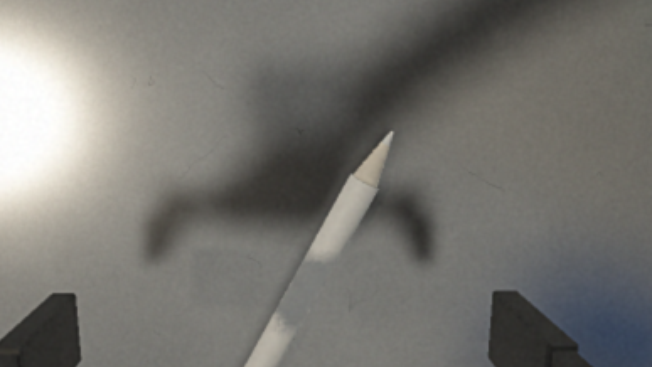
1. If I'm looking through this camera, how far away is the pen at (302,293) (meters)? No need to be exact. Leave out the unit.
0.16
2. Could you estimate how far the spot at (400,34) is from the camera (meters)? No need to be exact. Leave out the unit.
0.16
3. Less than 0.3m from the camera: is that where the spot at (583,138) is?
yes
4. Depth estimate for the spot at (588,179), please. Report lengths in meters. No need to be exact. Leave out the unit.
0.17
